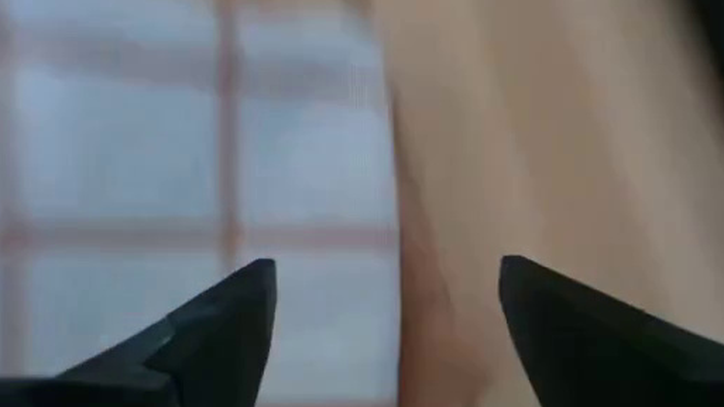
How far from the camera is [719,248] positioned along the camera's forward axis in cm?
20.0

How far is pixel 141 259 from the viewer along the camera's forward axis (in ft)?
0.634

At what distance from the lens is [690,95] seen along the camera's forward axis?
8.50 inches

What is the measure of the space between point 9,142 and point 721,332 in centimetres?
32.2

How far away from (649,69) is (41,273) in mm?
291

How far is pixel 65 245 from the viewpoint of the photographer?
19.4cm

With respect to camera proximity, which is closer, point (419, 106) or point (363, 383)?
point (363, 383)

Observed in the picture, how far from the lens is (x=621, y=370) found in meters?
0.068

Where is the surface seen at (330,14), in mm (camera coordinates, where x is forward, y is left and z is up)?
(221, 15, 92)

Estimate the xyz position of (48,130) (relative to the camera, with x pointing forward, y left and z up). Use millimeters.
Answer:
(205, 145, 34)

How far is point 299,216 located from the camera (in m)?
0.189

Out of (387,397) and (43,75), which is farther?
(43,75)

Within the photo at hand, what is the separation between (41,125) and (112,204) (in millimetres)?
54

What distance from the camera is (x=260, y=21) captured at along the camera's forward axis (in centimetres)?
22.0

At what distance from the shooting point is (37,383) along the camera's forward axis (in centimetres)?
3.4

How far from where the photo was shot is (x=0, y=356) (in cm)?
18.2

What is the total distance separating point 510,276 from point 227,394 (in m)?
0.063

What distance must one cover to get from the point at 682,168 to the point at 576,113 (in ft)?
0.170

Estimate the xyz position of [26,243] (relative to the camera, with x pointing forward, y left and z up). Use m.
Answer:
(0.194, 0.147, -0.018)

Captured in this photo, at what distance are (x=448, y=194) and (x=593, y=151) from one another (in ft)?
0.230
